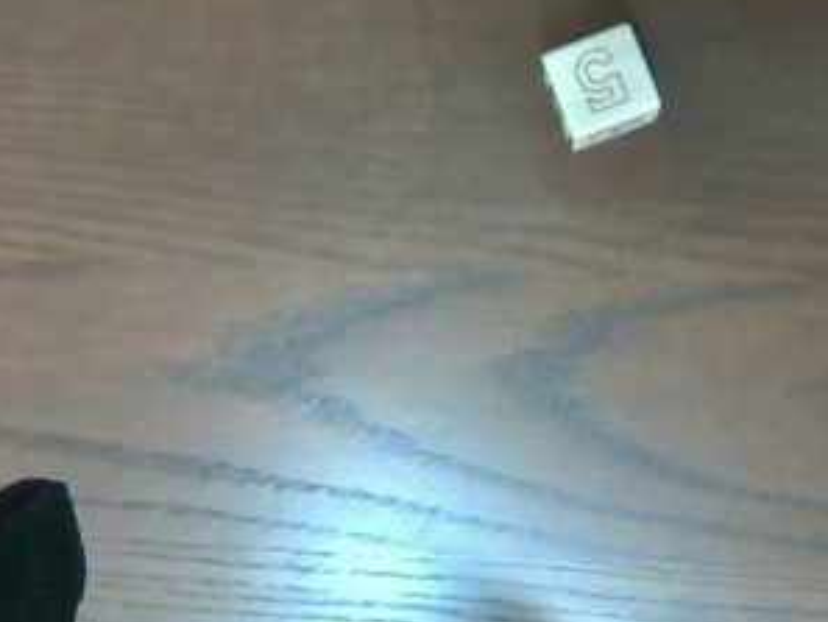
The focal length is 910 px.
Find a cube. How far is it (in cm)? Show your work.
Pixel: (595, 71)
Endpoints: (583, 41), (619, 134)
Span in pixels = √((619 - 583)² + (134 - 41)²) = 100 px
Real span ≈ 3.2 cm
Depth = focal length × real span / span in pixels = 910 × 3.2 / 100 = 29.1 cm
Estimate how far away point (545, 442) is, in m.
0.311
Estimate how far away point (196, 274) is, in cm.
32.6
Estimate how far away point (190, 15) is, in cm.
33.3
